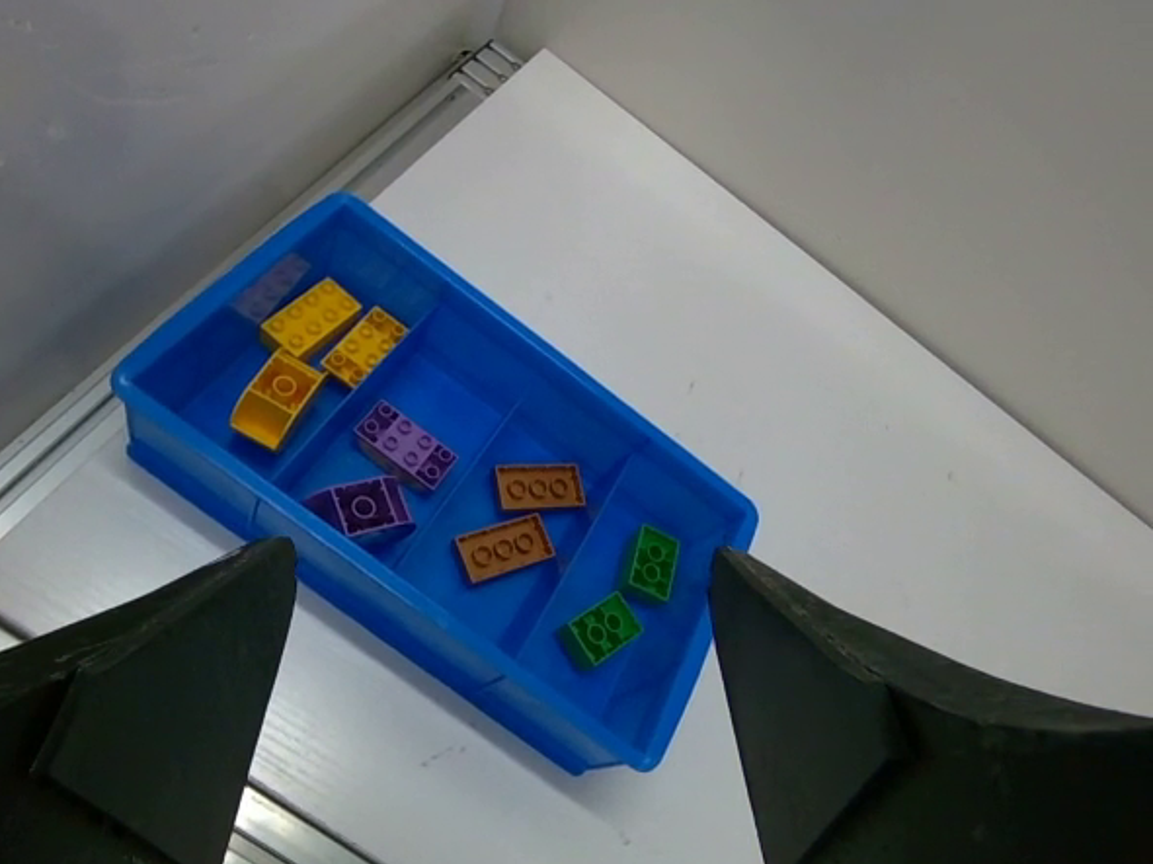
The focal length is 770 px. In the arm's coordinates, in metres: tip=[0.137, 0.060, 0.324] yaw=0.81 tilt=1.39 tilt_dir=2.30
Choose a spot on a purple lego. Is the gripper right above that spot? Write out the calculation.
Purple lego: at (397, 443)
Spot straight below the gripper: (278, 760)
Offset right in the image ~ 0.039 m
Offset up in the image ~ 0.188 m
Image right, in the arm's axes = (cos(yaw), sin(yaw)) = (cos(0.81), sin(0.81)) = (0.689, 0.724)
Image up, in the arm's axes = (-sin(yaw), cos(yaw)) = (-0.724, 0.689)
Move = offset right * image right + offset up * image up = 0.039 * (0.689, 0.724) + 0.188 * (-0.724, 0.689) = (-0.109, 0.158) m
Target = tip + move = (0.137, 0.060) + (-0.109, 0.158) = (0.028, 0.218) m
Length of the move = sqrt((-0.109)**2 + 0.158**2) = 0.192 m
Lined up (within 0.02 m)? 0.192 >= 0.02, so no
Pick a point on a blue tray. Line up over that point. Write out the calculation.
Blue tray: at (471, 371)
Spot straight below the gripper: (278, 760)
Offset right in the image ~ 0.085 m
Offset up in the image ~ 0.257 m
Image right, in the arm's axes = (cos(yaw), sin(yaw)) = (cos(0.81), sin(0.81)) = (0.689, 0.724)
Image up, in the arm's axes = (-sin(yaw), cos(yaw)) = (-0.724, 0.689)
Move = offset right * image right + offset up * image up = 0.085 * (0.689, 0.724) + 0.257 * (-0.724, 0.689) = (-0.128, 0.239) m
Target = tip + move = (0.137, 0.060) + (-0.128, 0.239) = (0.009, 0.299) m
Length of the move = sqrt((-0.128)**2 + 0.239**2) = 0.271 m
Lined up before moving (within 0.02 m)? 0.271 >= 0.02, so no
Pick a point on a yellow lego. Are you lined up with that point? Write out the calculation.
Yellow lego: at (315, 320)
Spot straight below the gripper: (278, 760)
Offset right in the image ~ -0.023 m (measured parallel to the ground, though from here the point appears right of the landing spot)
Offset up in the image ~ 0.265 m
Image right, in the arm's axes = (cos(yaw), sin(yaw)) = (cos(0.81), sin(0.81)) = (0.689, 0.724)
Image up, in the arm's axes = (-sin(yaw), cos(yaw)) = (-0.724, 0.689)
Move = offset right * image right + offset up * image up = -0.023 * (0.689, 0.724) + 0.265 * (-0.724, 0.689) = (-0.208, 0.166) m
Target = tip + move = (0.137, 0.060) + (-0.208, 0.166) = (-0.071, 0.226) m
Length of the move = sqrt((-0.208)**2 + 0.166**2) = 0.266 m
Lined up (within 0.02 m)? 0.266 >= 0.02, so no
